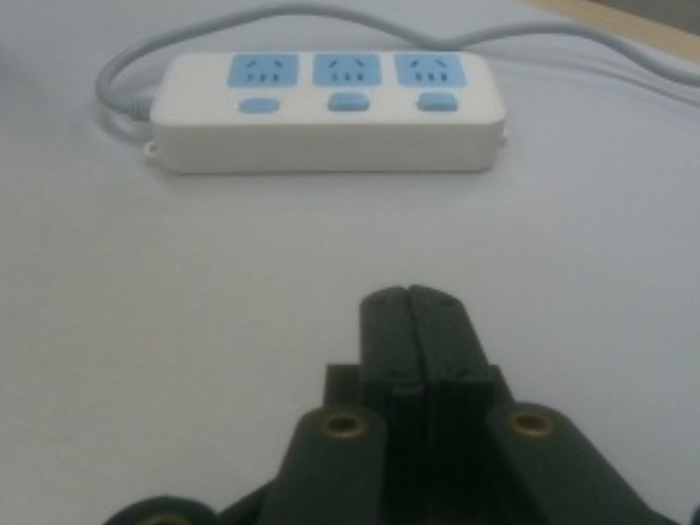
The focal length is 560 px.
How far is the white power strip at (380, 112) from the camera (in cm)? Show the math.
Physical size ≈ 16.4 cm
Opposite edges: (151, 112), (504, 112)
Size in pixels = 504 − 151 = 353 px
Depth = focal length × physical size ÷ size in pixels = 560 × 16.4 ÷ 353 = 26.0 cm
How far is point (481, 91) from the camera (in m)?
0.276
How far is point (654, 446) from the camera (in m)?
0.185
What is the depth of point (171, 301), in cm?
22.1
